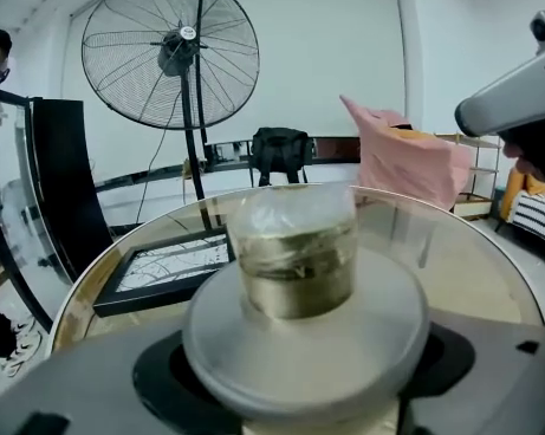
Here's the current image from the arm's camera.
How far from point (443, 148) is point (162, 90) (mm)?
About 1180 mm apart.

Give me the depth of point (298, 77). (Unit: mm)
That's 1202 mm.

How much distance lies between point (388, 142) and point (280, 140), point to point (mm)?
Best guess: 720 mm.

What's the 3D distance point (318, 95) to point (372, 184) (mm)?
Best guess: 906 mm.

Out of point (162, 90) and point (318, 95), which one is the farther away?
Probably point (318, 95).

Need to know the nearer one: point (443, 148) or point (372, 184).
Going with point (443, 148).

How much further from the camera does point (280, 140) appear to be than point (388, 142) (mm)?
Close to 475 mm.

